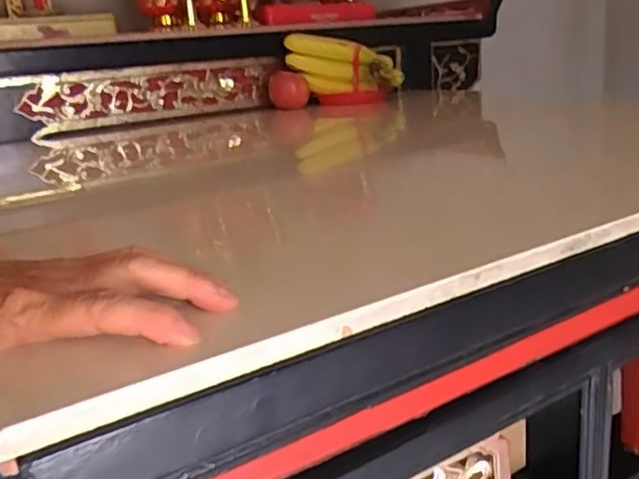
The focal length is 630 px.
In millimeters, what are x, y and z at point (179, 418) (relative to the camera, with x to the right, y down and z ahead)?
(-55, 71, 254)

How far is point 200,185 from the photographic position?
1.367 meters

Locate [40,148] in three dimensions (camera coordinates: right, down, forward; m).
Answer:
(-0.485, -0.159, 1.128)

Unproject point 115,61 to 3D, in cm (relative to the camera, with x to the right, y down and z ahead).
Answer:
(-37.1, -32.5, 117.3)

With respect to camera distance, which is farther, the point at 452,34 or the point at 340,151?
the point at 452,34

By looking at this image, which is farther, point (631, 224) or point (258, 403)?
point (631, 224)

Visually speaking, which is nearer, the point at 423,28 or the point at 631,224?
the point at 631,224

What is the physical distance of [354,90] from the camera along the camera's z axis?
1.254 metres

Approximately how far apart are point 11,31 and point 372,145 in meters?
0.724

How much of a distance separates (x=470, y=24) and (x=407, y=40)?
0.670 ft

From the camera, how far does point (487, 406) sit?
14.99 inches

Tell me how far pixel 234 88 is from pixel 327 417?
108.8cm

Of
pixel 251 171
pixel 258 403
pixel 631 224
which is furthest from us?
pixel 251 171

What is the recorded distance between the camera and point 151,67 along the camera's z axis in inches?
47.26

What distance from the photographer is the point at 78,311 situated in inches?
10.98

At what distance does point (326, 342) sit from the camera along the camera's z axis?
288 mm

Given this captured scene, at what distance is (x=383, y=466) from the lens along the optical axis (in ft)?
1.111

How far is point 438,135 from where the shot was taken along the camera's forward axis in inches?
64.41

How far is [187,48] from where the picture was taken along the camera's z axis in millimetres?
1263

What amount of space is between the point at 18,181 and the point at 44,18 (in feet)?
1.302

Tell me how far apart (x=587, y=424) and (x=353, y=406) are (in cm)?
22.2

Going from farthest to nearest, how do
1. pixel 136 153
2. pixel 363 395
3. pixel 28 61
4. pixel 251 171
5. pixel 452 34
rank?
pixel 452 34
pixel 251 171
pixel 136 153
pixel 28 61
pixel 363 395

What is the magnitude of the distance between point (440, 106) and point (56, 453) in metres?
1.479
